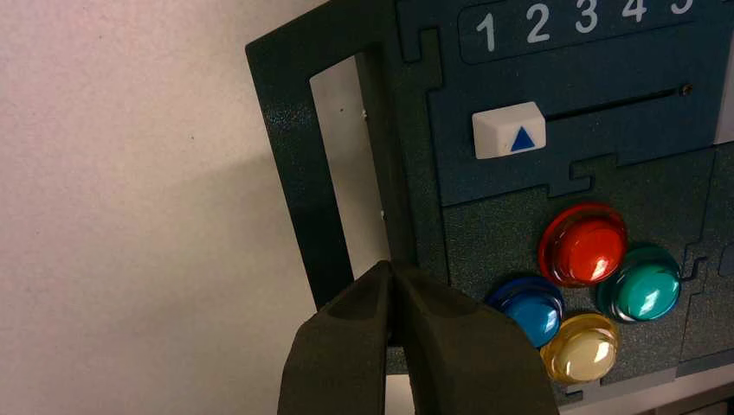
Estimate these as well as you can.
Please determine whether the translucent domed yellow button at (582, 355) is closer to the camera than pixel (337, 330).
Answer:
No
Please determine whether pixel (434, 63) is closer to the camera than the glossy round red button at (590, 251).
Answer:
Yes
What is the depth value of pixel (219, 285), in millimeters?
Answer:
220 millimeters
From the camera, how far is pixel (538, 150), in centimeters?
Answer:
11.8 centimeters
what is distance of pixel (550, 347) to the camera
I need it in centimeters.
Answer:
14.5 centimeters
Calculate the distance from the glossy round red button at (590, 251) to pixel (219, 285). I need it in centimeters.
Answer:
19.0 centimeters
